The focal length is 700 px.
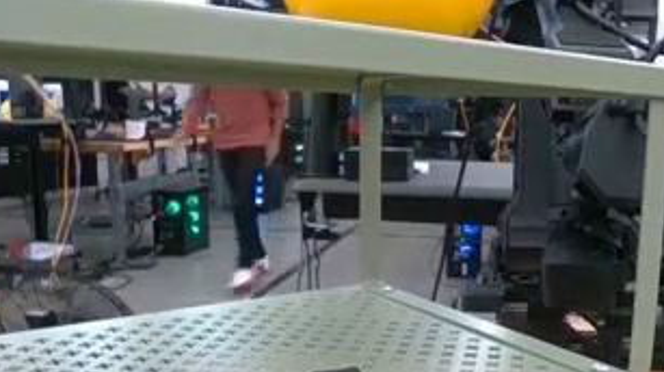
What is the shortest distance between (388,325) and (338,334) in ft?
0.090

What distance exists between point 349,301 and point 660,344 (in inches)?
17.36

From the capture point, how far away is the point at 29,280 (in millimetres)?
3658

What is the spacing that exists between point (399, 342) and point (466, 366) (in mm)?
41

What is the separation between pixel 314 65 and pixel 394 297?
23.6 cm

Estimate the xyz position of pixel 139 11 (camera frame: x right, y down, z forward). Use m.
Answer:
(-0.046, -0.042, 0.188)

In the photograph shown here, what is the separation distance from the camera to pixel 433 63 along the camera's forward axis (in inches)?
8.38

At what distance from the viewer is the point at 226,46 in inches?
7.57

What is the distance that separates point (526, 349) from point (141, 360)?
0.176 m

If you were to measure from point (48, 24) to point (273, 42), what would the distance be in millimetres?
52

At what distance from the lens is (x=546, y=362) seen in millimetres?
310

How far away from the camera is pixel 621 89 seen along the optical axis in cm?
25.8

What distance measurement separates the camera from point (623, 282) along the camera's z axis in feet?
1.525

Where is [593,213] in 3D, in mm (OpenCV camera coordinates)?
(191, 19, 489)

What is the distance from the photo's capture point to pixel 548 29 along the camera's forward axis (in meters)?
0.531

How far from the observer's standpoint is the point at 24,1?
0.598 ft

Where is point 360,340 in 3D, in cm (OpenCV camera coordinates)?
(1.5, 7.7, 34.5)

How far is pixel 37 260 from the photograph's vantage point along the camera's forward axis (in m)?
3.668
